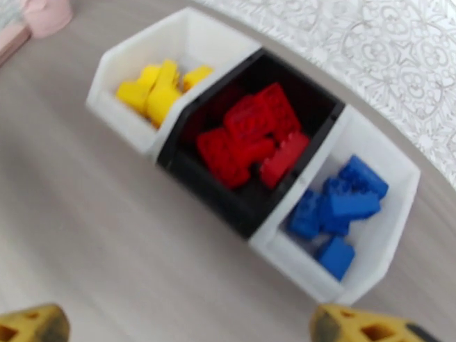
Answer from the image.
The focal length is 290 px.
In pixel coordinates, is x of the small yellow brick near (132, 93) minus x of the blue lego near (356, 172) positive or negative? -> negative
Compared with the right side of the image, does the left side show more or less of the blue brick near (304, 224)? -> less
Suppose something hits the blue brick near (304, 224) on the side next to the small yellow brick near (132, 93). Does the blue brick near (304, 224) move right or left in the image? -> right
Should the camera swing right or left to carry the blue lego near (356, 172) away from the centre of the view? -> left
